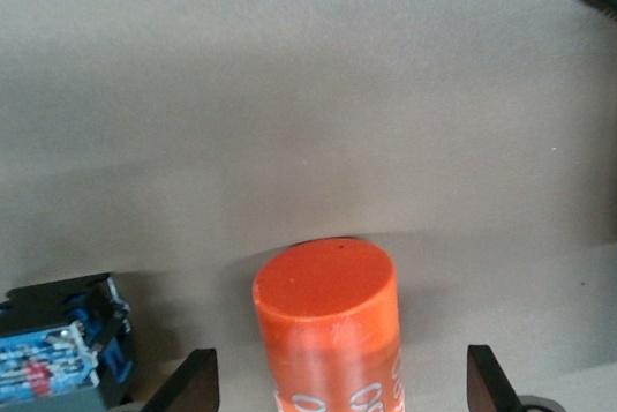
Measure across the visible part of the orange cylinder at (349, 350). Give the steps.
True size ≈ 4.3 cm
Edges: (267, 356), (399, 347)
Size in pixels = √((399 − 267)² + (356 − 347)²) = 132 px
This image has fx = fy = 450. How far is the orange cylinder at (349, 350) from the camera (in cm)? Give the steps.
Depth = focal length × true size ÷ size in pixels = 450 × 4.3 ÷ 132 = 14.7 cm
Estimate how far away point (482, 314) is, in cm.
19.2
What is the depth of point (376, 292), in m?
0.136
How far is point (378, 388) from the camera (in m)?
0.143
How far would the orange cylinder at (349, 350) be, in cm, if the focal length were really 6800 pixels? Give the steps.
Depth = focal length × true size ÷ size in pixels = 6800 × 4.3 ÷ 132 = 221.5 cm
